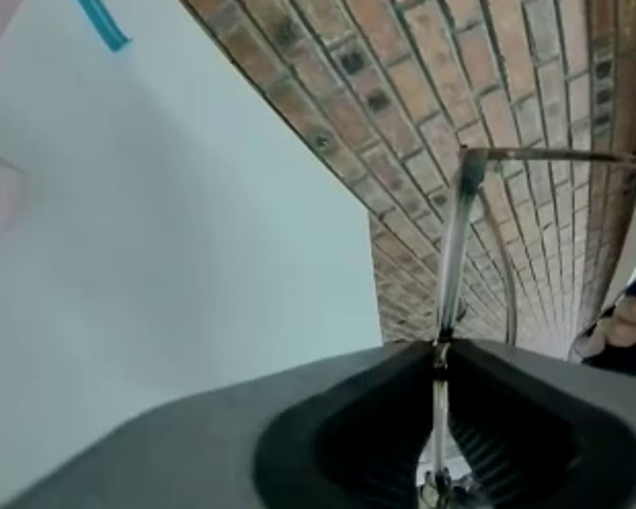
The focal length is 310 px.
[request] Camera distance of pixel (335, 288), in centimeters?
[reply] 48.7 cm
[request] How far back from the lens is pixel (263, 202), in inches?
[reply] 16.1 in
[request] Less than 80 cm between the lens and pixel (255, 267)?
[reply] Yep
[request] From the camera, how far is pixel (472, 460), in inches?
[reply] 3.8 in
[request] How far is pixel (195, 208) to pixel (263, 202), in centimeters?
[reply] 10.1 cm
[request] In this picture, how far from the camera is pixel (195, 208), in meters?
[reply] 0.325 m
